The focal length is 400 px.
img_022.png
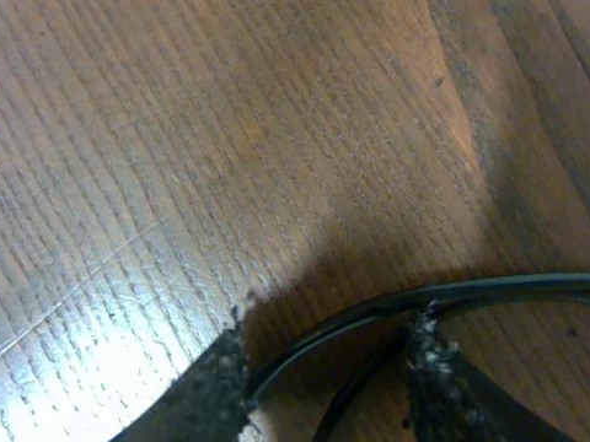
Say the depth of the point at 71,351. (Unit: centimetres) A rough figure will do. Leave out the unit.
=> 10
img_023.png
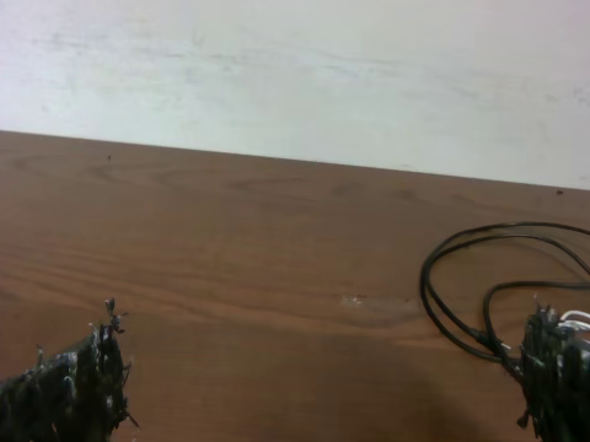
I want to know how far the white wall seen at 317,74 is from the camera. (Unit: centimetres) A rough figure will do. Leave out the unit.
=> 54
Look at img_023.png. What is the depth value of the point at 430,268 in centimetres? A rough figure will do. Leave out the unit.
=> 40
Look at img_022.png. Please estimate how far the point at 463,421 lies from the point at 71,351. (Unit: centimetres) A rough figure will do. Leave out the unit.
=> 9
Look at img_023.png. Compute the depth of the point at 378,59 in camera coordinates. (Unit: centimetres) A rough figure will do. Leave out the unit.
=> 52
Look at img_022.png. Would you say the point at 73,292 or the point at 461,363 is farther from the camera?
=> point at 73,292
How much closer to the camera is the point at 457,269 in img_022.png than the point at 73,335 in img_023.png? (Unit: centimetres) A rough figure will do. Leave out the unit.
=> 21
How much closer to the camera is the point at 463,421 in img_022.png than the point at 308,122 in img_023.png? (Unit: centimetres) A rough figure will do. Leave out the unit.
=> 52
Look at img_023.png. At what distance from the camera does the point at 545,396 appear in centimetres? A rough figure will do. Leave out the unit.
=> 8
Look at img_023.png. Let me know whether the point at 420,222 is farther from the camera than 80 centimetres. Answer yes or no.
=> no
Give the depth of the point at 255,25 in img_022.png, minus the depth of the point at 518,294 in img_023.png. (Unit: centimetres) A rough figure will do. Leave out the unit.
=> -26
